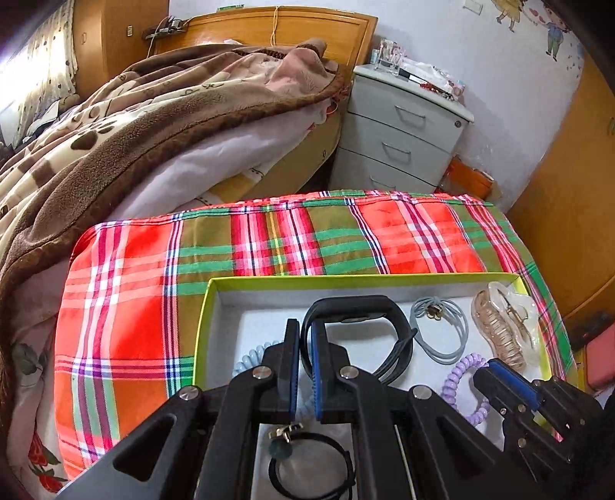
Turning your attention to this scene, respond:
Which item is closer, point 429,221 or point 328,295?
point 328,295

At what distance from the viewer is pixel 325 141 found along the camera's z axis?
672 millimetres

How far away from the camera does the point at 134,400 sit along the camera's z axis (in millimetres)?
100

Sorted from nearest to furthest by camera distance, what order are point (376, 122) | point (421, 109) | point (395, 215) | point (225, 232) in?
point (225, 232)
point (395, 215)
point (421, 109)
point (376, 122)

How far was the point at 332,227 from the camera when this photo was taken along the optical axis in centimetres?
19.5

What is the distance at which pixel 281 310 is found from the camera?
5.98 inches

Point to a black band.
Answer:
(384,312)

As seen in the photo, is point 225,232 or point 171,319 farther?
point 225,232

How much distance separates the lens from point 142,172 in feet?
0.82

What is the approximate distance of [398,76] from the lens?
54.5cm

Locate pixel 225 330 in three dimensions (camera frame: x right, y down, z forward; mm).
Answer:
(-48, 41, 136)

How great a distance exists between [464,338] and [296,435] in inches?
5.88

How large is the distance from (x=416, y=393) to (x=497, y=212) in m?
0.38

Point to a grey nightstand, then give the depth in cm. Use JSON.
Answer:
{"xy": [404, 134], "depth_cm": 62.6}

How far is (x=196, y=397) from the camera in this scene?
0.06 metres

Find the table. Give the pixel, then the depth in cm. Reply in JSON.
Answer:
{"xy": [127, 300], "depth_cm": 13.2}

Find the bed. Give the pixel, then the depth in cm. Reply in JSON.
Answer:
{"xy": [153, 127], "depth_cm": 26.3}

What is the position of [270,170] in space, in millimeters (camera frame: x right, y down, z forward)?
(-71, -202, 476)

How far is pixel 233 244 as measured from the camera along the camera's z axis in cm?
17.6

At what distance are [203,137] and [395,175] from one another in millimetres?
657

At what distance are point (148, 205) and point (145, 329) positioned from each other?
0.21 meters
